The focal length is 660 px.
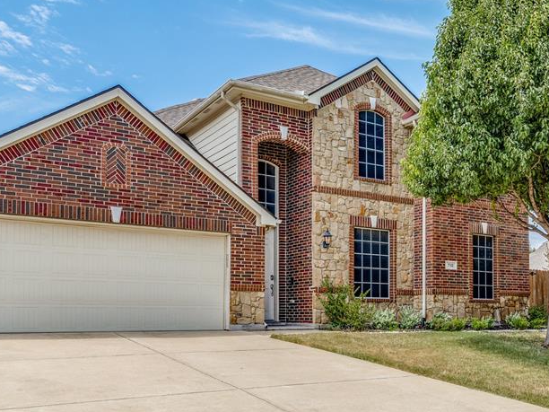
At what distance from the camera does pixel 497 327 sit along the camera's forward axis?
18031 millimetres

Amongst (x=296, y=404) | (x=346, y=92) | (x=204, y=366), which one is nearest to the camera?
(x=296, y=404)

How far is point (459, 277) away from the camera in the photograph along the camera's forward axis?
702 inches

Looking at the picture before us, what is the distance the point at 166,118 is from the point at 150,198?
1032 cm

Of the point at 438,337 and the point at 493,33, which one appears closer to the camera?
the point at 493,33

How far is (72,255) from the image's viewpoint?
1215 cm

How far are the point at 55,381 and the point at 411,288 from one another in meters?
11.8

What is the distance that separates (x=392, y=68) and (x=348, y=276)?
564cm

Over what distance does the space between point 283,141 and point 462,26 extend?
560 centimetres

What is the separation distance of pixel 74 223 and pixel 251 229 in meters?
3.78

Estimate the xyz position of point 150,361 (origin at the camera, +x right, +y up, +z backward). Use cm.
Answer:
(-166, -208, -889)

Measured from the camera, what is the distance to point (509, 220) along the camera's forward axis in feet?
60.2

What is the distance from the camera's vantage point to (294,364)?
9171 mm

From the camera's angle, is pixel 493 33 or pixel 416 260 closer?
pixel 493 33

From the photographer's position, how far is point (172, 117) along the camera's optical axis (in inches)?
874

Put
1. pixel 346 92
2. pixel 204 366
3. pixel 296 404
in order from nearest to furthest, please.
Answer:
pixel 296 404
pixel 204 366
pixel 346 92

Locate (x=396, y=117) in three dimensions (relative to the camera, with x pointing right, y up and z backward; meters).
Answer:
(3.28, 2.38, -17.61)

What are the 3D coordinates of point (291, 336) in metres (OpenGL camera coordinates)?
(0.32, -2.39, -12.21)

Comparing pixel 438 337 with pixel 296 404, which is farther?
pixel 438 337

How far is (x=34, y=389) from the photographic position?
6913mm

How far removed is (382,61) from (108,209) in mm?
8622

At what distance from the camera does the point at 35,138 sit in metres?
11.9

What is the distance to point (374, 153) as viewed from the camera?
17313mm
